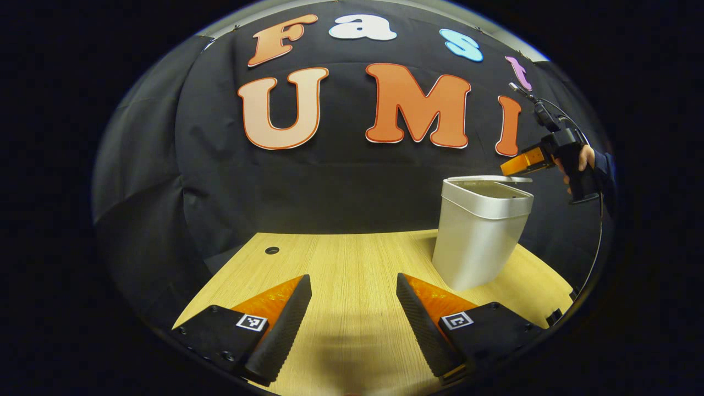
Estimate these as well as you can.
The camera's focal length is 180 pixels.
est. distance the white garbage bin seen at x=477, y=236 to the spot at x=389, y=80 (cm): 52.2
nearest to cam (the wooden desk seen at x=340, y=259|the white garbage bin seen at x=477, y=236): white garbage bin
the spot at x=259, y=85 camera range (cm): 37.0
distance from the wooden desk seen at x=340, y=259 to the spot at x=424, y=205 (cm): 37.5
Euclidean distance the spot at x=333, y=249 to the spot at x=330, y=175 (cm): 29.3
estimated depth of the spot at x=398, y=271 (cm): 48.4
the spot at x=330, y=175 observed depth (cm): 54.5
